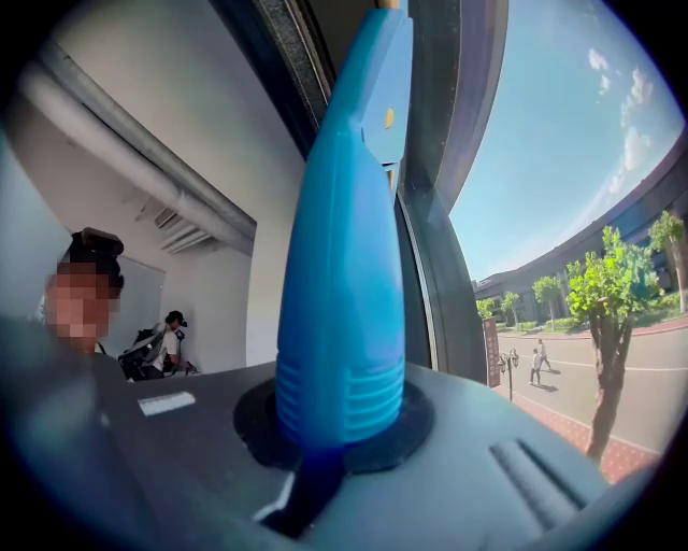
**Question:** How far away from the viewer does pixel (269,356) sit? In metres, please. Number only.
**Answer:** 0.316

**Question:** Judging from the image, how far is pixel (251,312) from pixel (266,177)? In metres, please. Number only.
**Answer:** 0.309

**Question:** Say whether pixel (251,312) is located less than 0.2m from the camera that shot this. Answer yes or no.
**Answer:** No.

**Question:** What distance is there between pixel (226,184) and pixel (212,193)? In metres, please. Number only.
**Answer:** 0.329

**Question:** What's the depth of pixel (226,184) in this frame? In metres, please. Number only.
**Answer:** 0.289

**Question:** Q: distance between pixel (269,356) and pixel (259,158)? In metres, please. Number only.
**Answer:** 0.405

